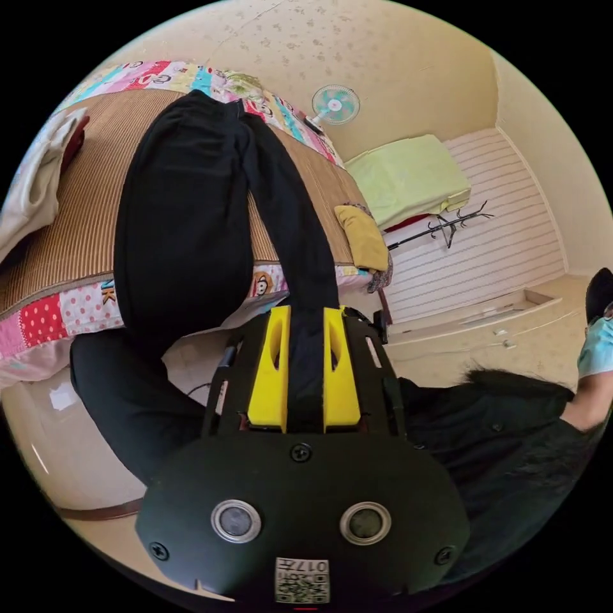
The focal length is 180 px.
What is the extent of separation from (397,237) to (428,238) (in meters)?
0.436

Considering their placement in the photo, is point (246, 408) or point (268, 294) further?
point (268, 294)

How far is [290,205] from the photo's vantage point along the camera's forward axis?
506mm

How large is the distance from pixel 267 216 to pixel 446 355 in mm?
1441

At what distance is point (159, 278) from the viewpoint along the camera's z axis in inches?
9.19

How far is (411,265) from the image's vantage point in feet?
7.604

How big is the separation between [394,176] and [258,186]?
2114 millimetres

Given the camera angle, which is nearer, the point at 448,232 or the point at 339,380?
the point at 339,380

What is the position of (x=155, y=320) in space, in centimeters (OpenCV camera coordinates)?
(-26.2, 1.2, 23.8)

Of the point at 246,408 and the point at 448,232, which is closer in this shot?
the point at 246,408

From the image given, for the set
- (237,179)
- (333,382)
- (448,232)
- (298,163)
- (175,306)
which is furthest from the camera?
(448,232)

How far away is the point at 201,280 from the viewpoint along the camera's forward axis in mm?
294

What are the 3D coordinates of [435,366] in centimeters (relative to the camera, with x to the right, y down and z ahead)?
(87.2, 37.5, 104.6)

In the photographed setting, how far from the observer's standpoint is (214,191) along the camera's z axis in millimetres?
331

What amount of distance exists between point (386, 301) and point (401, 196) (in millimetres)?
1604

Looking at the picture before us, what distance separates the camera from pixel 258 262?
399mm

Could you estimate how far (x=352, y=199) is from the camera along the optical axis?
3.419 ft

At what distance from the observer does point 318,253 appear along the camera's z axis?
0.556 metres

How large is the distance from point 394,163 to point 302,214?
2.119 meters

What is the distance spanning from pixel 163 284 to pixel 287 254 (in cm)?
30.7

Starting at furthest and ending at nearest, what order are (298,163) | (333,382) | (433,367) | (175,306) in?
(433,367) > (298,163) > (175,306) > (333,382)

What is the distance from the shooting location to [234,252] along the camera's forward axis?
0.346m

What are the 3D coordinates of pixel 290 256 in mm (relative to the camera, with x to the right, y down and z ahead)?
(-53, -151, 468)
